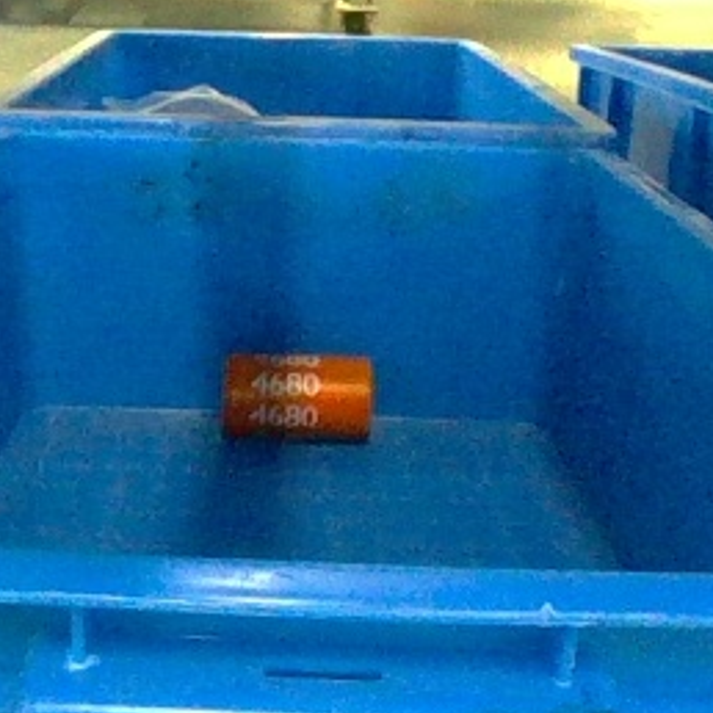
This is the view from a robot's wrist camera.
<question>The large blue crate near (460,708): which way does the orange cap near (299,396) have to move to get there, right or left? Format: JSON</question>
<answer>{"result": "right"}</answer>
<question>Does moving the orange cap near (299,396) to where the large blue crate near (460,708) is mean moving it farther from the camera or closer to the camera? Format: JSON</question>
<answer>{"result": "closer"}</answer>
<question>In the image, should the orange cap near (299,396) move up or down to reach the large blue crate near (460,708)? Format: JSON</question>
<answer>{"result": "down"}</answer>
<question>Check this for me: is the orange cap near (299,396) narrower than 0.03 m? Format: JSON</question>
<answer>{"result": false}</answer>
